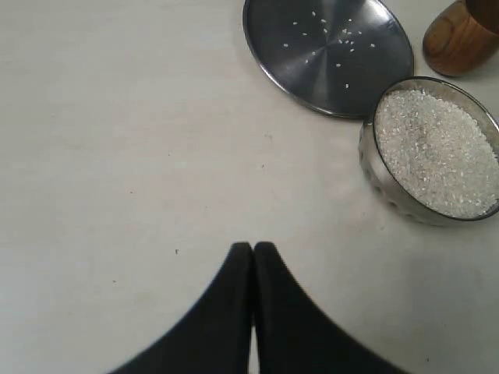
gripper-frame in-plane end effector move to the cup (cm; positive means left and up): (-22.4, +5.7)
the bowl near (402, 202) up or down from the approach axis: down
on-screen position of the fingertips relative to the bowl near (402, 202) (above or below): below
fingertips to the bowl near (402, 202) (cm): 23.5
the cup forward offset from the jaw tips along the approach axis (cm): 33.0
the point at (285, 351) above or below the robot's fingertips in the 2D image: below
